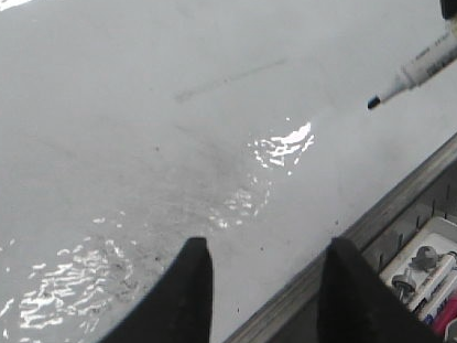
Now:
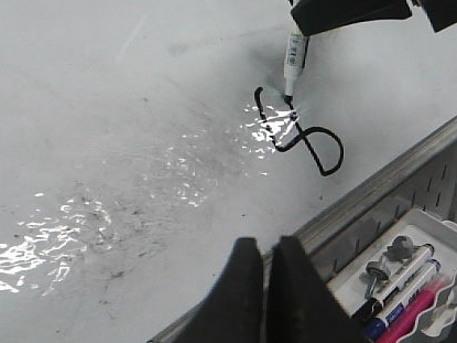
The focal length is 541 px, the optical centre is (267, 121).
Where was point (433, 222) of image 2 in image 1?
[455, 229]
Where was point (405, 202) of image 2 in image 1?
[426, 210]
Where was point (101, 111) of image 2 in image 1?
[116, 164]
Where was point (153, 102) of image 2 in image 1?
[165, 148]
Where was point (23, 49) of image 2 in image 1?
[38, 114]
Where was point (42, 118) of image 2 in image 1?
[61, 178]
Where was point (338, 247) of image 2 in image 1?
hidden
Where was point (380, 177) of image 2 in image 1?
[394, 195]
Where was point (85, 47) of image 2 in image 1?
[96, 105]
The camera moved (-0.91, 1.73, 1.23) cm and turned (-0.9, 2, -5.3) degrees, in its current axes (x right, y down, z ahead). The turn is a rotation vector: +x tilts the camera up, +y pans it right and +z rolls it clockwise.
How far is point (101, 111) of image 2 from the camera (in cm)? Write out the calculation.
Match in image 1: (116, 164)
Lens distortion: small
Corrected for the turn = (116, 164) rotated by (0.9, -2, 5.3) degrees = (93, 141)
Parallax in y = 141 − 111 = 30 px
Pixels from centre = 141 − 121 = 20 px
Depth = (focal length × move down − pixels from centre × move ahead) / parallax = (541 × 1.73 − 20 × 1.23) / 30 = (935.93 − 24.6) / 30 = 911.33 / 30 = 30.4 cm
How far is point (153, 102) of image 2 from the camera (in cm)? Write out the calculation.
Match in image 1: (165, 148)
Lens distortion: small
Corrected for the turn = (165, 148) rotated by (0.9, -2, 5.3) degrees = (144, 129)
Parallax in y = 129 − 102 = 27 px
Pixels from centre = 129 − 121 = 8 px
Depth = (focal length × move down − pixels from centre × move ahead) / parallax = (541 × 1.73 − 8 × 1.23) / 27 = (935.93 − 9.84) / 27 = 926.09 / 27 = 34.3 cm
